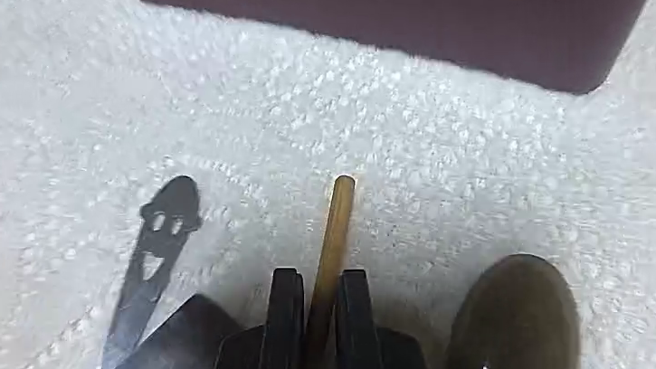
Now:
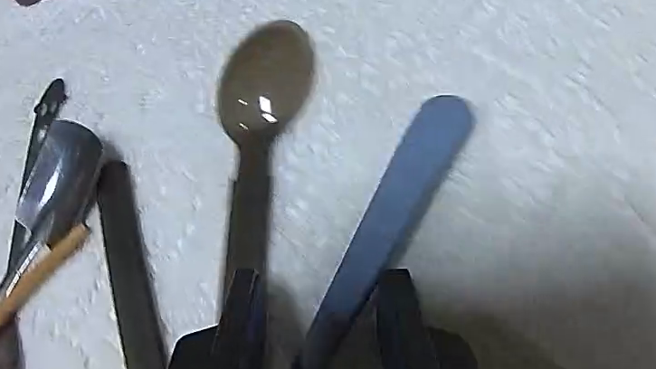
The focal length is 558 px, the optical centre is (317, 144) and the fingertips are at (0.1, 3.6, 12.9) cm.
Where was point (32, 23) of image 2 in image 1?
[149, 40]
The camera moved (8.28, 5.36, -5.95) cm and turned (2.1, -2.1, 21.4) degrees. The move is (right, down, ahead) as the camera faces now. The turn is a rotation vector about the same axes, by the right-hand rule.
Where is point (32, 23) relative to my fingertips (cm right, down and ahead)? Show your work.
Match in image 1: (149, 40)
Lens distortion: too large to triangulate
Depth by eye ≈ 24.8 cm
Right of the camera ≈ -14.3 cm
Down from the camera ≈ -6.0 cm
From the fingertips = (right, down, depth) - fingertips = (-14.3, -6.0, 24.8) - (0.1, 3.6, 12.9) = (-14.4, -9.6, 11.9) cm
Between the fingers? no
